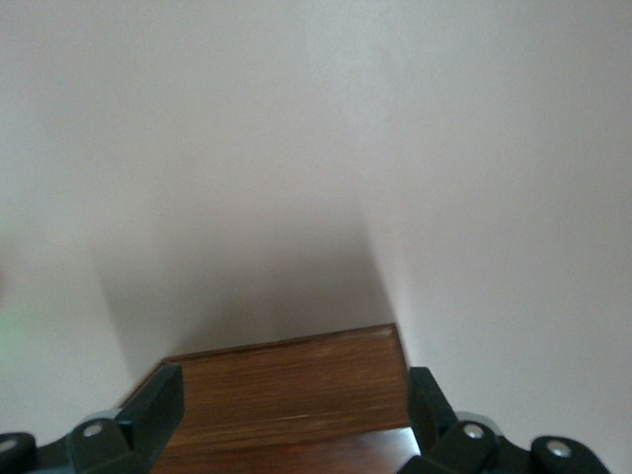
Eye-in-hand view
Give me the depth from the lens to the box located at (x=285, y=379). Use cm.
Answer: The camera is 44.1 cm from the box located at (x=285, y=379).
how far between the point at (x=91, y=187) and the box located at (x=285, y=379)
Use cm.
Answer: 37.0 cm
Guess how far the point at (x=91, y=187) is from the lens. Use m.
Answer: The camera is 0.523 m from the point at (x=91, y=187).
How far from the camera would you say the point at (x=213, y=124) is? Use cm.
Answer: Around 49.3 cm.
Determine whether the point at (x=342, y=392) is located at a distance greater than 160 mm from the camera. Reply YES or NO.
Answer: YES.
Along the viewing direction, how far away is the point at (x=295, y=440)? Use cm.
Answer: Somewhere near 33.3 cm.
